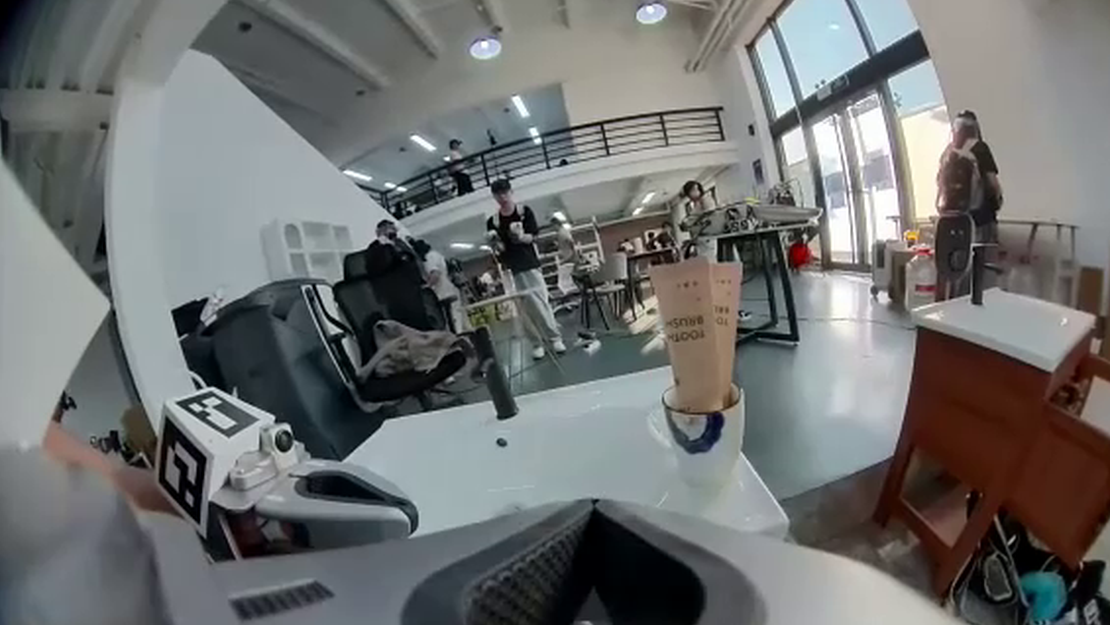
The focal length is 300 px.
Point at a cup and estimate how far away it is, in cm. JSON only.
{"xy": [704, 437], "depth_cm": 24.6}
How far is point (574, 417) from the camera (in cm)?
49.6
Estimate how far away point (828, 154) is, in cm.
316.2
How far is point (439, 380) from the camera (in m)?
1.263
